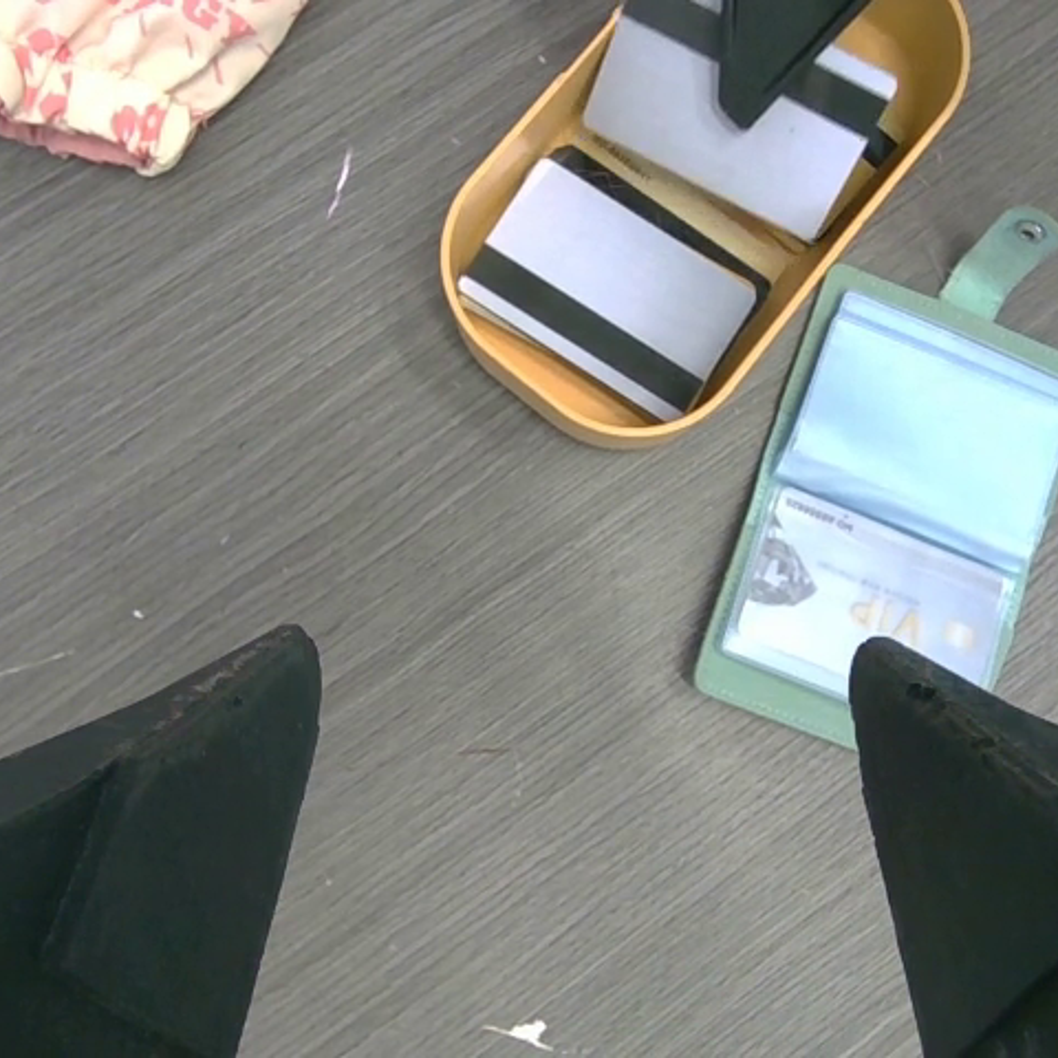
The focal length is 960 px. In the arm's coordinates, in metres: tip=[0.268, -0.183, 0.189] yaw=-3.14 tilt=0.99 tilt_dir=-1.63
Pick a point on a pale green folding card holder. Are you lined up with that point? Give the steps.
Pale green folding card holder: pixel (1021, 236)
Spot straight below the gripper: (543, 645)
Error right in the image ≈ 0.154 m
Error up in the image ≈ 0.134 m
Image right, in the arm's axes = (cos(yaw), sin(yaw)) = (cos(-3.14), sin(-3.14)) = (-1.000, -0.002)
Image up, in the arm's axes = (-sin(yaw), cos(yaw)) = (0.002, -1.000)
Move = error right * image right + error up * image up = 0.154 * (-1.000, -0.002) + 0.134 * (0.002, -1.000) = (-0.154, -0.134) m
New position = tip + move = (0.268, -0.183) + (-0.154, -0.134) = (0.114, -0.317) m
Distance to move = sqrt((-0.154)^2 + (-0.134)^2) = 0.204 m
Lined up (within 0.02 m)? 0.204 >= 0.02, so no
